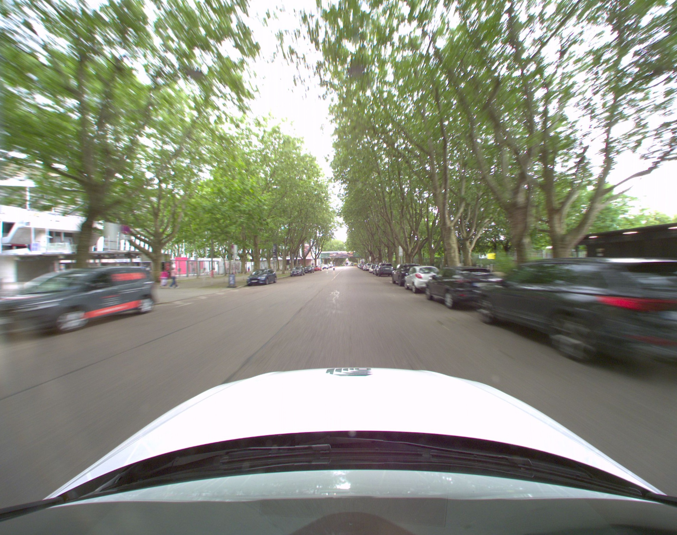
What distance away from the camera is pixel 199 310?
34.4 ft

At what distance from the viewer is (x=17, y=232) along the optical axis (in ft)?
196

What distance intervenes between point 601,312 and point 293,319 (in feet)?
21.3

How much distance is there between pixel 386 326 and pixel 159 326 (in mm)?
6361

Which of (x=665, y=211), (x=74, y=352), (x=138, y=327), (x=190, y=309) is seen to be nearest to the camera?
(x=74, y=352)

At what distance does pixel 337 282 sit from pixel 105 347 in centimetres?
1792

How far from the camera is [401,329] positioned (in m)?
6.63

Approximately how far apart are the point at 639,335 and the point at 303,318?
6.80 meters

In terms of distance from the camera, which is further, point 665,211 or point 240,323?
point 665,211

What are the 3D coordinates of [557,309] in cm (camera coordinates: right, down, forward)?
(374, 71, 463)

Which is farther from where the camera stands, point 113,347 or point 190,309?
point 190,309

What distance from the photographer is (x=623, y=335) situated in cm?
363

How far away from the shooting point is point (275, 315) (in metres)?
8.76

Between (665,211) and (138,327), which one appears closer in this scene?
(138,327)

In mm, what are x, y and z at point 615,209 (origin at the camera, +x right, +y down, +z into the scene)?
(30833, -6417, 29913)

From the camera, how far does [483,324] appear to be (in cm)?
706

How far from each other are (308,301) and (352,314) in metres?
3.69

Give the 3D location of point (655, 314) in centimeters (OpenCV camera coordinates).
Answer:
(418, 61, 354)

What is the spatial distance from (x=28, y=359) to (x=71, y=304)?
108 inches

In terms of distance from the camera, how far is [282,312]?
30.2 ft

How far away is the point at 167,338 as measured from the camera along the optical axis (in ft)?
21.1

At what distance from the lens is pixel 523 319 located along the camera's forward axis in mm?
5525

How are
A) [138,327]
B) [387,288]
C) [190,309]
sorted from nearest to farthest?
[138,327] < [190,309] < [387,288]
